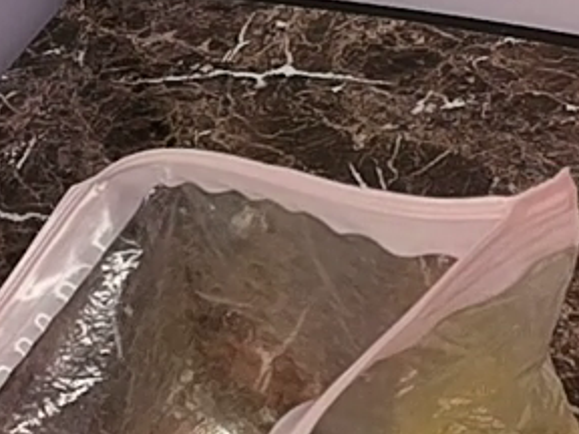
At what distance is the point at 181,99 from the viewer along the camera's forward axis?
634mm

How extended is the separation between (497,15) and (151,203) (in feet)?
1.71

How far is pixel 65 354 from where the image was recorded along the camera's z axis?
0.17 metres

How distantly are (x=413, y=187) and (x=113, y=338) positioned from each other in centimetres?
37.2

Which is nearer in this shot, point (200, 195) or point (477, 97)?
point (200, 195)

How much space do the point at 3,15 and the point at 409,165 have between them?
559 mm

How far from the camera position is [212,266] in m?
0.17

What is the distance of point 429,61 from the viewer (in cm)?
57.5

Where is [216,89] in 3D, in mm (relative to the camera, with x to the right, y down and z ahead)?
(-68, -118, 629)

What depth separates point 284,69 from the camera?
2.034ft

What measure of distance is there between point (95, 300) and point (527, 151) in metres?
0.41

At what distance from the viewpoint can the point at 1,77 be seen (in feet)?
2.64

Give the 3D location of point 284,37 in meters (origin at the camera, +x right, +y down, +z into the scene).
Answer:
(-0.005, -0.172, 0.645)

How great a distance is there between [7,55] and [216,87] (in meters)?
0.34

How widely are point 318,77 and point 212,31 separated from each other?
14.7 centimetres

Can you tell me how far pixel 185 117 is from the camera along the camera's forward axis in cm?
61.9

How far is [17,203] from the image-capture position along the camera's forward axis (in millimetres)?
618

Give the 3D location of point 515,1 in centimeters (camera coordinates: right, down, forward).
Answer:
(20.3, -18.9, 57.0)

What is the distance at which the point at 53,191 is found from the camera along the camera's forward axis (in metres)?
0.61
